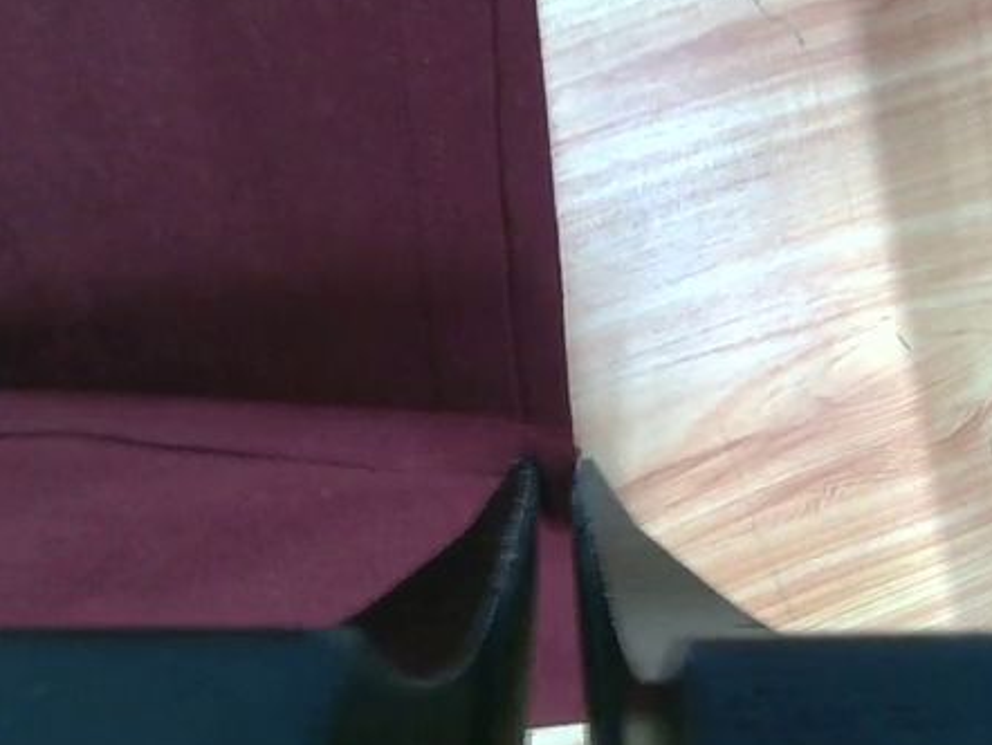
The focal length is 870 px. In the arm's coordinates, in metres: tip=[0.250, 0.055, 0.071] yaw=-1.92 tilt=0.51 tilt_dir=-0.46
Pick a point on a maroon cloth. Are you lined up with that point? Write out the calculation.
Maroon cloth: pixel (200, 122)
Spot straight below the gripper: (542, 378)
Error right in the image: about -0.069 m
Error up in the image: about 0.058 m
Image right, in the arm's axes = (cos(yaw), sin(yaw)) = (cos(-1.92), sin(-1.92)) = (-0.342, -0.940)
Image up, in the arm's axes = (-sin(yaw), cos(yaw)) = (0.940, -0.342)
Move = error right * image right + error up * image up = -0.069 * (-0.342, -0.940) + 0.058 * (0.940, -0.342) = (0.078, 0.045) m
Goal = tip + move = (0.250, 0.055) + (0.078, 0.045) = (0.328, 0.100) m
Distance to move = sqrt(0.078^2 + 0.045^2) = 0.090 m
Lined up (within 0.02 m)? 0.090 >= 0.02, so no
